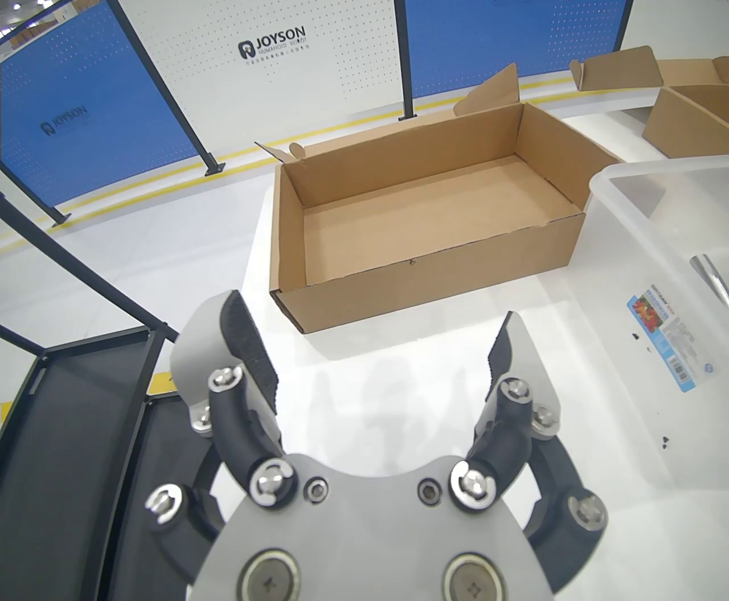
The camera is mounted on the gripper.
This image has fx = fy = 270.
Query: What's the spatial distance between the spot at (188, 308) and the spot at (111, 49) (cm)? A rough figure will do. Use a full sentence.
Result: A string stretched from the spot at (188, 308) to the spot at (111, 49) would measure 139 centimetres.
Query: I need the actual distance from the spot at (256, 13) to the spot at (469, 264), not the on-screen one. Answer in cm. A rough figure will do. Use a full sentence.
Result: Between the spot at (256, 13) and the spot at (469, 264), the distance is 179 centimetres.
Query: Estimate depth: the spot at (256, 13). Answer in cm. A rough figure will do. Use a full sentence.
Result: The spot at (256, 13) has a depth from the camera of 122 centimetres.
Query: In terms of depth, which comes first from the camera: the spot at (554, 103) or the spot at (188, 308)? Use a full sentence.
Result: Depth-wise, of the spot at (554, 103) and the spot at (188, 308), the nearer is the spot at (188, 308).
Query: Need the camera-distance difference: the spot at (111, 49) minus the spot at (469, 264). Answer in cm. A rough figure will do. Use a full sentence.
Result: Behind the spot at (469, 264), at a greater camera distance, sits the spot at (111, 49), by 96 centimetres.
